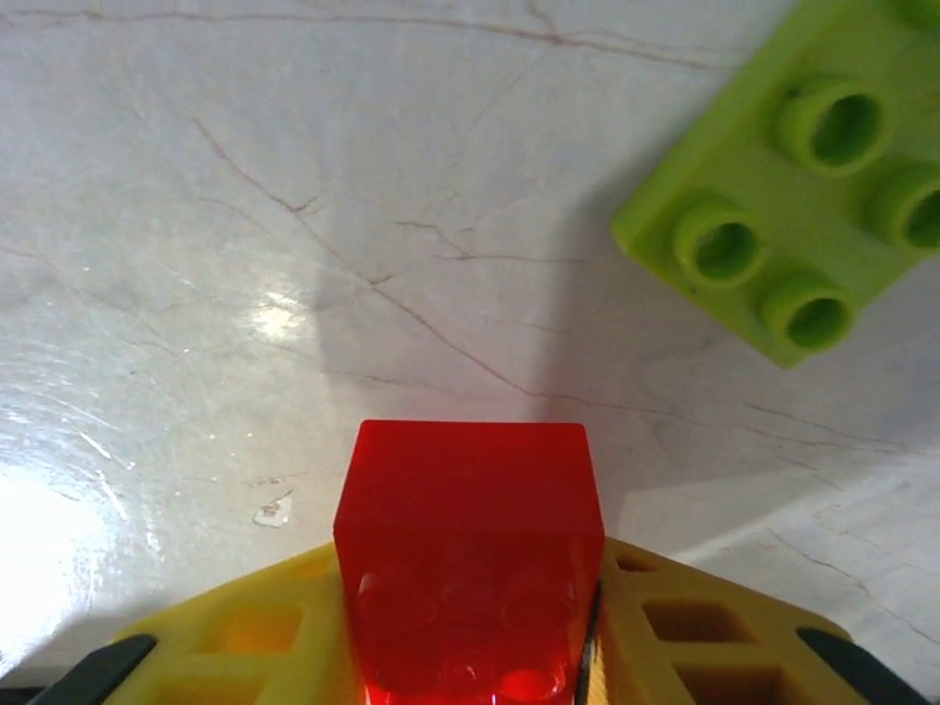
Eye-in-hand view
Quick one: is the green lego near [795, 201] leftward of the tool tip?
no

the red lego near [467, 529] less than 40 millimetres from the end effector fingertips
yes

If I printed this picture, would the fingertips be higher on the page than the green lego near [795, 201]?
no

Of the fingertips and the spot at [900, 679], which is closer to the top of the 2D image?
the fingertips

